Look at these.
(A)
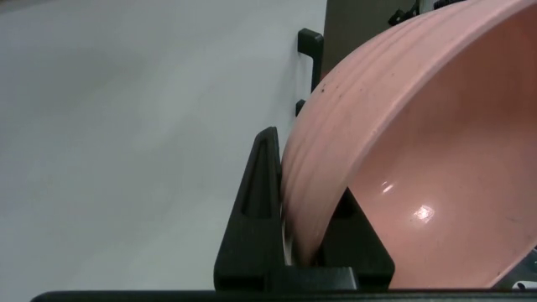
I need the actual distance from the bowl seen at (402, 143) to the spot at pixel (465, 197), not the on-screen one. ~4.4 cm
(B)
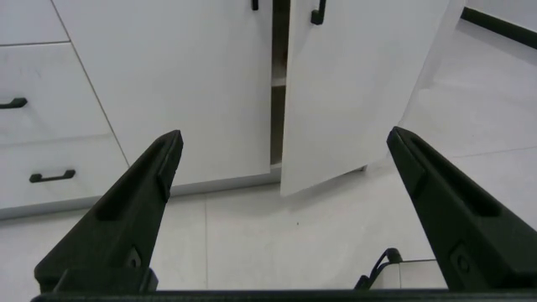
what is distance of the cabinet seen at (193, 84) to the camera Somewhere near 59.7 cm.
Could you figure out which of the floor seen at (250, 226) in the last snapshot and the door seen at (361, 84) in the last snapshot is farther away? It would be the floor.
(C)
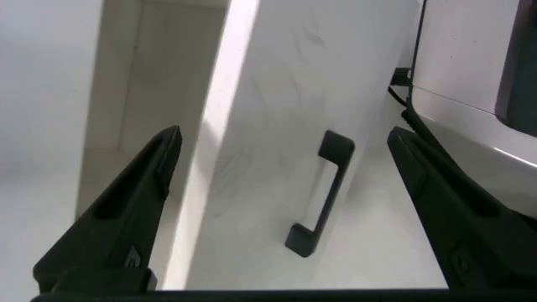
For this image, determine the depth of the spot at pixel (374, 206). Looks like 57.3 cm.
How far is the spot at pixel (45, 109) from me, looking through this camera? I'd say 18.5 cm.
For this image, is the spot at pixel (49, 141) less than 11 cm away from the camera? No
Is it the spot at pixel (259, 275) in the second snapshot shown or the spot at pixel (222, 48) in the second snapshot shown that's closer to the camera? It's the spot at pixel (222, 48) in the second snapshot shown.
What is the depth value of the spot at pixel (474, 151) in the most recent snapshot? Roughly 32.7 cm.
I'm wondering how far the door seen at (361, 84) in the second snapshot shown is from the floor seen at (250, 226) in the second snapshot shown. ~48.4 cm
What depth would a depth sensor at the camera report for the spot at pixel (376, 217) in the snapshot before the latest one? Somewhere near 82.9 cm.
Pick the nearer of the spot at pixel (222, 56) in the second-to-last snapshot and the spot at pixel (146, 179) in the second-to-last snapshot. The spot at pixel (146, 179) in the second-to-last snapshot is closest.
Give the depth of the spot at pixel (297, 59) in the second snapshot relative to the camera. Close to 53.7 cm.
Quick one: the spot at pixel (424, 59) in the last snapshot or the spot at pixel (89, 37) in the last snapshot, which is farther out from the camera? The spot at pixel (424, 59) in the last snapshot, it's more distant.
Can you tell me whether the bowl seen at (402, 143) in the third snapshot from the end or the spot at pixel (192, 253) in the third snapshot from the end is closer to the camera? The bowl seen at (402, 143) in the third snapshot from the end is closer to the camera.
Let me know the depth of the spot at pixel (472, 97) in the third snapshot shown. Depth: 32.1 cm.
